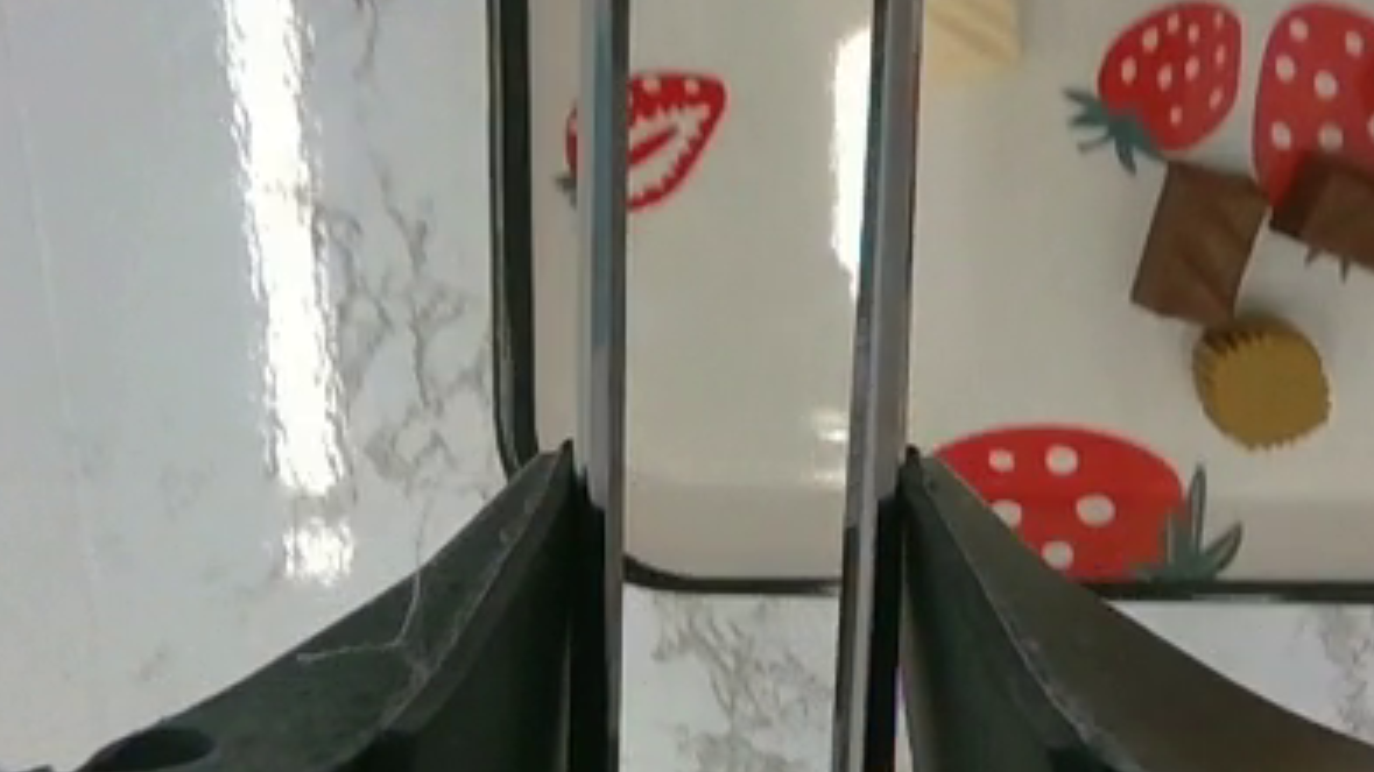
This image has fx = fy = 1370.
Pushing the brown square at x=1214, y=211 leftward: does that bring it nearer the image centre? Yes
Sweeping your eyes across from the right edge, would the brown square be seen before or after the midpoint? Before
